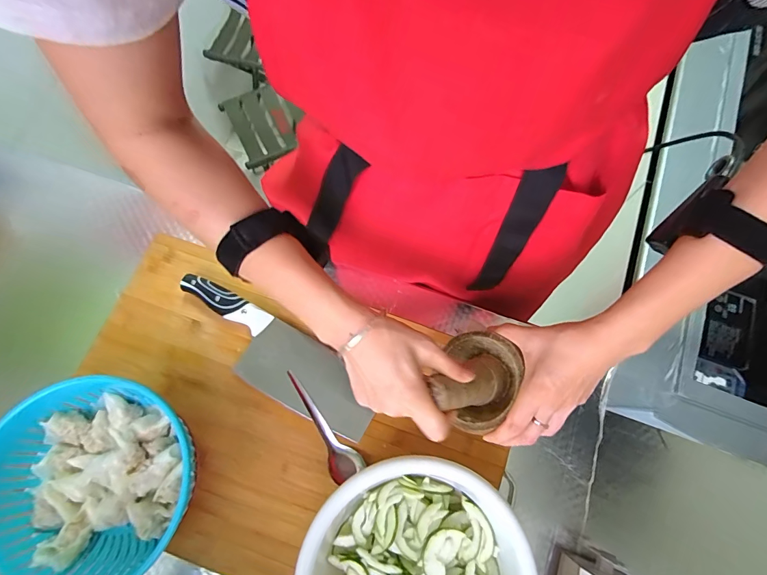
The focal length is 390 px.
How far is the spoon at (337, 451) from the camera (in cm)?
47.0
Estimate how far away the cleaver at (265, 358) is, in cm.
49.5
